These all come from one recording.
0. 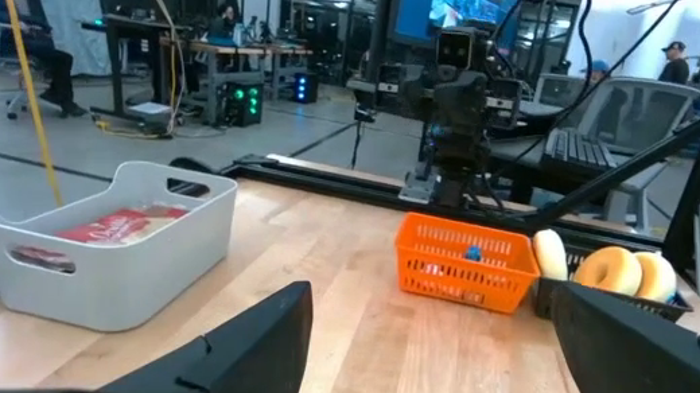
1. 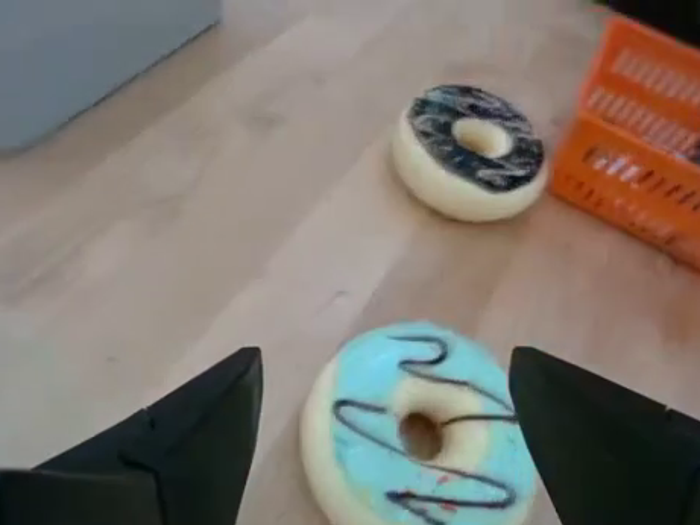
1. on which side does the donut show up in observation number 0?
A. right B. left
A.
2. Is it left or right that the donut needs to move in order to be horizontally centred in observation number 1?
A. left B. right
A.
